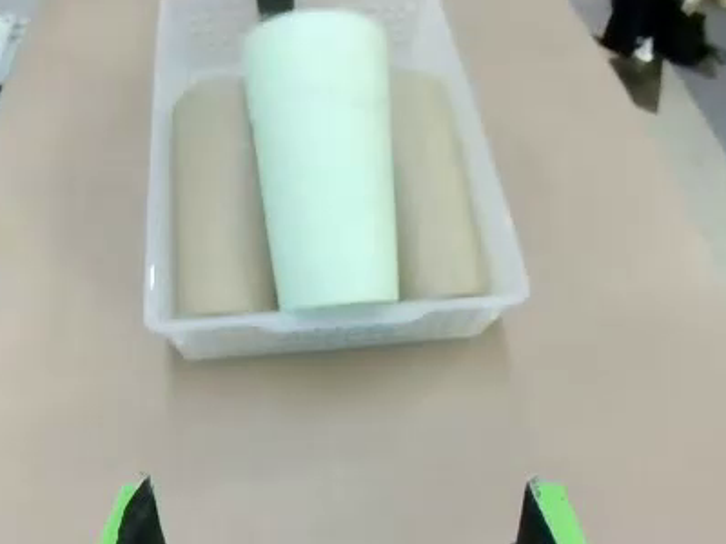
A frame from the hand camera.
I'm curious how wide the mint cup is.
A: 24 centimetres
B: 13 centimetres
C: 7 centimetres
C: 7 centimetres
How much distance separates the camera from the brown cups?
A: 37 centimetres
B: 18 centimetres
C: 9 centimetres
A: 37 centimetres
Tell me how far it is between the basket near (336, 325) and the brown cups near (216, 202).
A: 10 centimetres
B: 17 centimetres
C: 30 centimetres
A: 10 centimetres
